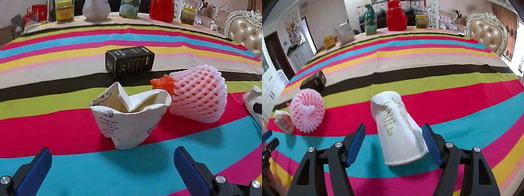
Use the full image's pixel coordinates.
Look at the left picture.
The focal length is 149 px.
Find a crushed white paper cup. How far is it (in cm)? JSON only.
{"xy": [130, 115], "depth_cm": 12.3}
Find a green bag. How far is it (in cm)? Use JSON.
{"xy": [130, 1], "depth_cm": 58.6}
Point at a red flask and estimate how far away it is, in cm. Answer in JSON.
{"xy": [162, 2], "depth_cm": 59.6}
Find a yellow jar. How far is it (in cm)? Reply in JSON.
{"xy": [65, 12], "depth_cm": 55.0}
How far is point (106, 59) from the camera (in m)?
0.259
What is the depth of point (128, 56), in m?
0.241
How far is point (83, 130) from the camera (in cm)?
17.7
